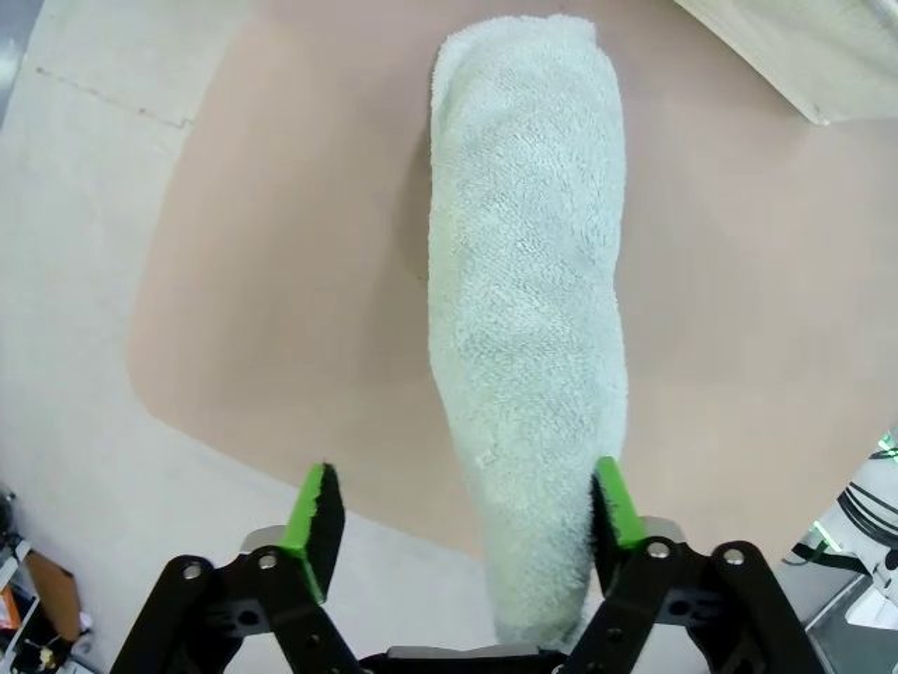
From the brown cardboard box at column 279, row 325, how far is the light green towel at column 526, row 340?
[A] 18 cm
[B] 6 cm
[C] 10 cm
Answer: A
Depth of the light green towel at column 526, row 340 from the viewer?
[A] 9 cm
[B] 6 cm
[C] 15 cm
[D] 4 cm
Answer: C
